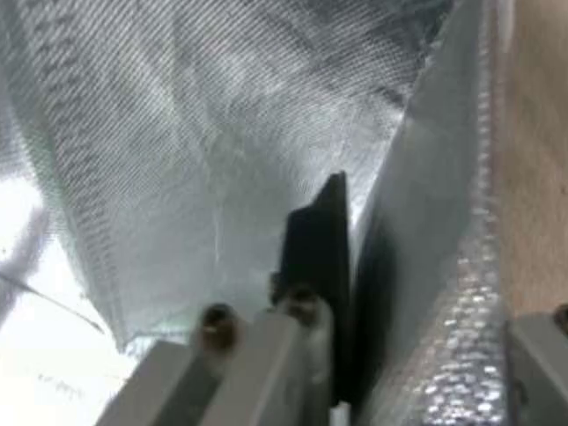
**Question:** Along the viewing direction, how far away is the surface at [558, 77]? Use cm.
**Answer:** approx. 61.2 cm

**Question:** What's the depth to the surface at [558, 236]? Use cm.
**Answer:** approx. 46.5 cm

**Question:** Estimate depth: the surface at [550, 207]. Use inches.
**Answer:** approx. 19.0 in

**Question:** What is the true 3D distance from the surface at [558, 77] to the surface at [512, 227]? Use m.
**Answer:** approx. 0.288 m

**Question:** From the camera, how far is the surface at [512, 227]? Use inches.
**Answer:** approx. 17.9 in

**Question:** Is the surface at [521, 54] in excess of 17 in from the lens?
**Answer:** yes

